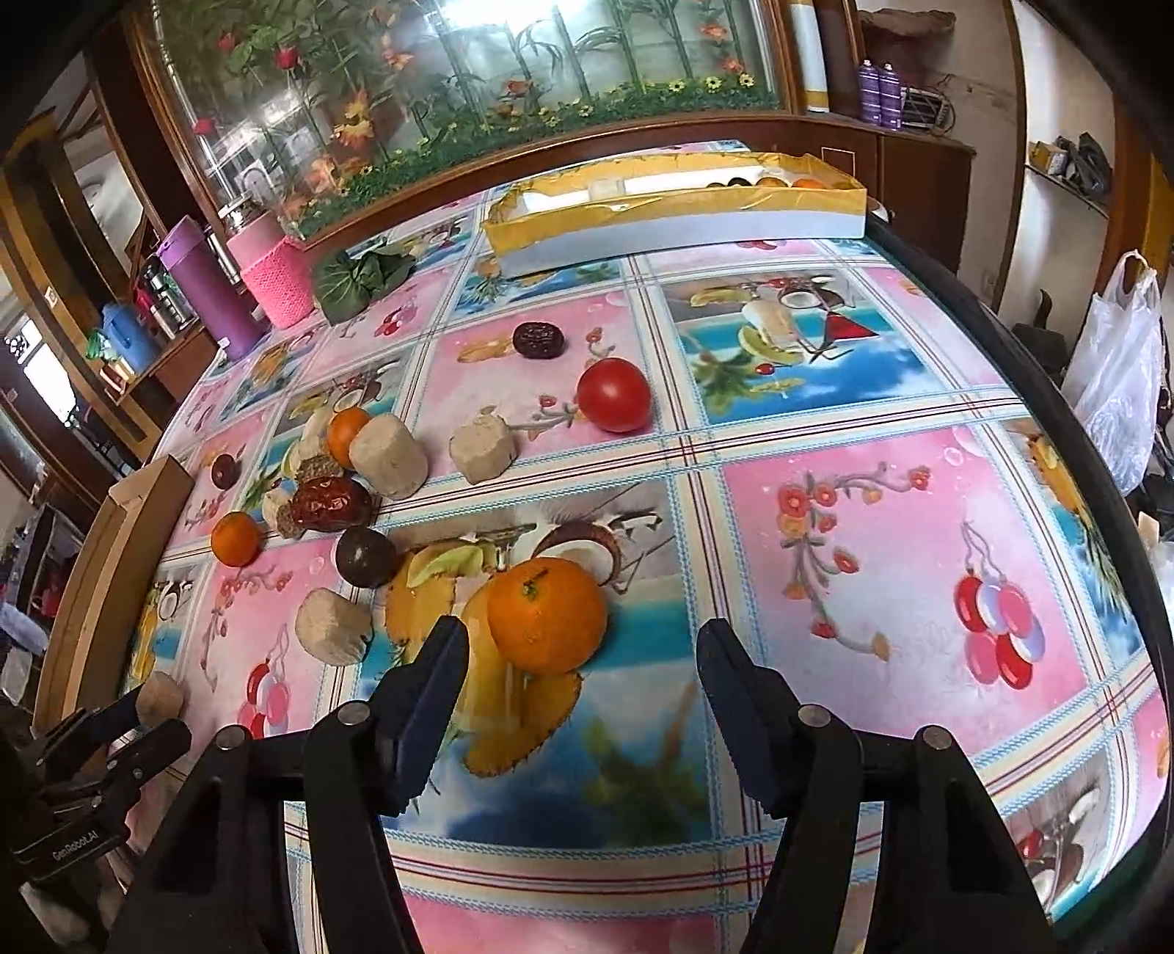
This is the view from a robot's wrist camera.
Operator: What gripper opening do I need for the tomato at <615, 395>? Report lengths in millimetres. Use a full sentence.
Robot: The tomato at <615, 395> measures 31 mm across.
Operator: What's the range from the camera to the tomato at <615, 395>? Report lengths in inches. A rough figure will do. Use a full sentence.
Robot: The range from the camera to the tomato at <615, 395> is 7 in.
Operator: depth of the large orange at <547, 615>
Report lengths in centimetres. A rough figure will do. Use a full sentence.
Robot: The large orange at <547, 615> has a depth from the camera of 12 cm.
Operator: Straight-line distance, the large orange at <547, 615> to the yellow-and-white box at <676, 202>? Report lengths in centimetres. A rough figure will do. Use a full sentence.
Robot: The straight-line distance between the large orange at <547, 615> and the yellow-and-white box at <676, 202> is 28 cm.
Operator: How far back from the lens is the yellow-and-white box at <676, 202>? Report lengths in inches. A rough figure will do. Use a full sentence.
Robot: The yellow-and-white box at <676, 202> lies at roughly 10 in from the camera.
